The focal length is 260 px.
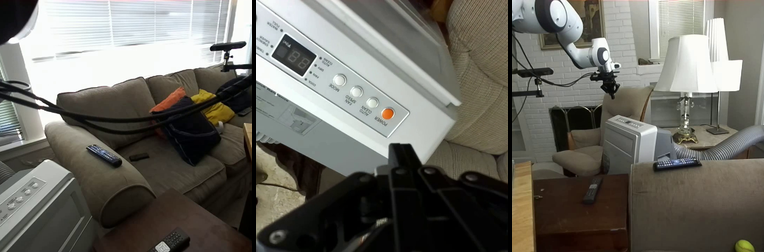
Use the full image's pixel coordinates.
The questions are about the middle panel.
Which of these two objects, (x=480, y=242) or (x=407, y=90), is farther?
(x=407, y=90)

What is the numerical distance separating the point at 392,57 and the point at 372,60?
0.095 ft

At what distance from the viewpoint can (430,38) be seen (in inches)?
16.65

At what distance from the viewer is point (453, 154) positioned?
900mm

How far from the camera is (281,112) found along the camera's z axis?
353mm

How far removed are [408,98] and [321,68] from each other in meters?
0.118

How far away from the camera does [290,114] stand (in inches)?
14.01

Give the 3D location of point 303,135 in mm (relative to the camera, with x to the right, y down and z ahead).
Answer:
(-122, 16, 391)

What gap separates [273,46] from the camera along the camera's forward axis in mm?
271

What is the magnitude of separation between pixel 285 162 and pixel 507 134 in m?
0.735

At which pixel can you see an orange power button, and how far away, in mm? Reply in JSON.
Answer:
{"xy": [388, 113], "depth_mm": 342}

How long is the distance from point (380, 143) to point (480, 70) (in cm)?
49.8

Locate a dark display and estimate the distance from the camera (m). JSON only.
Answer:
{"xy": [293, 54], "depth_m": 0.281}

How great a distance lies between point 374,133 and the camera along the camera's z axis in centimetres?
35.1

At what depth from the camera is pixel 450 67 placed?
0.408 m

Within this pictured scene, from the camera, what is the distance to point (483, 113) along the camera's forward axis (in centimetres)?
83.0

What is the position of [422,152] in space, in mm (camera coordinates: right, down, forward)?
(58, 39, 383)

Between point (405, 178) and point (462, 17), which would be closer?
point (405, 178)

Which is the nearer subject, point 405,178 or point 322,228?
point 322,228
